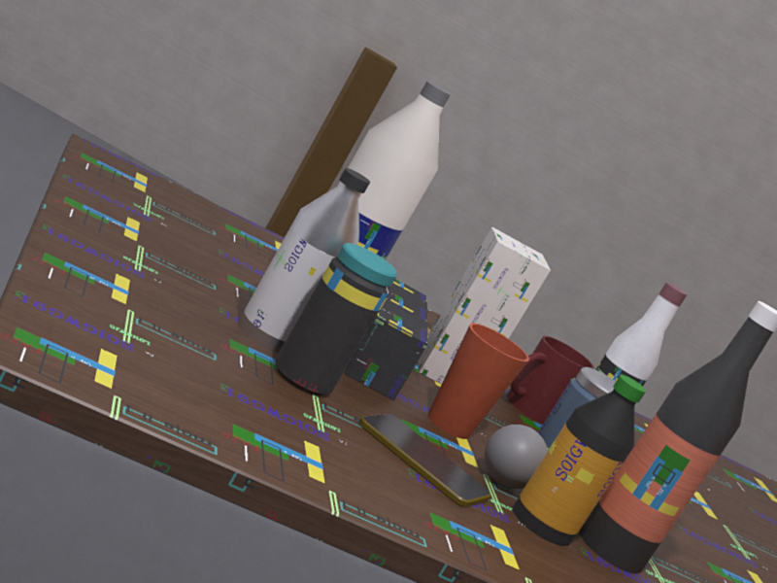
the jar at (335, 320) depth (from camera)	1.33m
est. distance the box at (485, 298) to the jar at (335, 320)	0.31m
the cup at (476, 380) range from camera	1.45m
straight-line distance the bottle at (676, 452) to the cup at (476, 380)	0.23m
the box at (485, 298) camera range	1.59m
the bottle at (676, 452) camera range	1.34m
